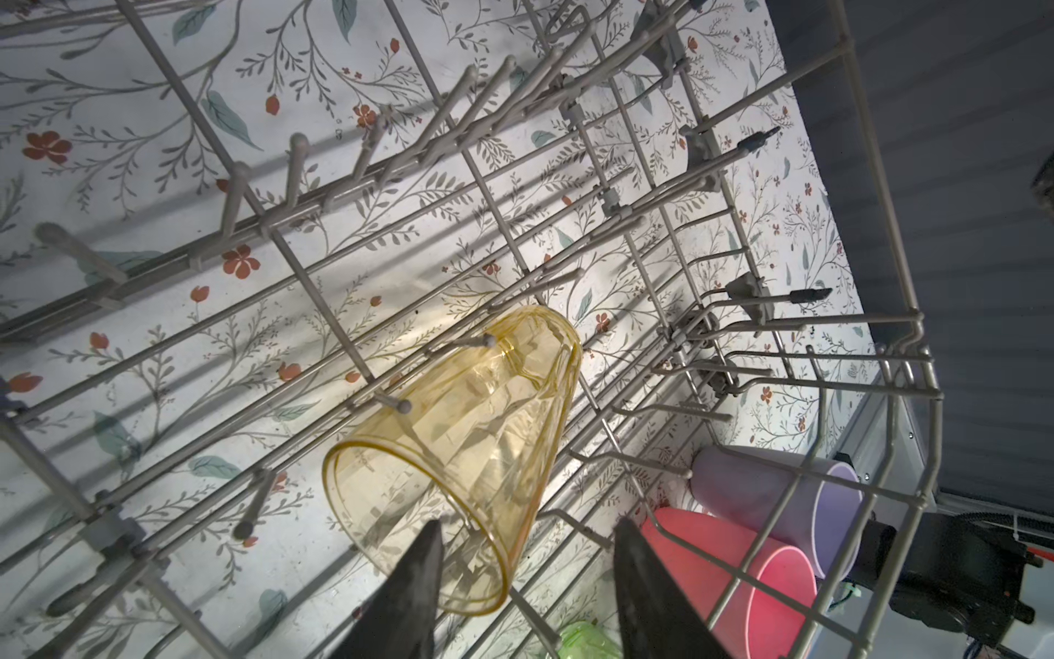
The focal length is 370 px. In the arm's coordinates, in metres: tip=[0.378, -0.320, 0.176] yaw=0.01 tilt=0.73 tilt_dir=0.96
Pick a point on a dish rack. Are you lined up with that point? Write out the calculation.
Dish rack: pixel (664, 374)
Spot straight below the gripper: (414, 441)
Offset right in the image ≈ 0.203 m
Offset up in the image ≈ 0.037 m
Image right, in the arm's axes = (cos(yaw), sin(yaw)) = (cos(0.01), sin(0.01)) = (1.000, 0.010)
Image up, in the arm's axes = (-sin(yaw), cos(yaw)) = (-0.010, 1.000)
Move = offset right · image right + offset up · image up = 0.203 · (1.000, 0.010) + 0.037 · (-0.010, 1.000) = (0.203, 0.039) m
Target = tip + move = (0.378, -0.320) + (0.203, 0.039) = (0.581, -0.281) m
Length of the move = √(0.203² + 0.039²) = 0.207 m
Lined up (within 0.02 m)? 0.207 ≥ 0.02, so no
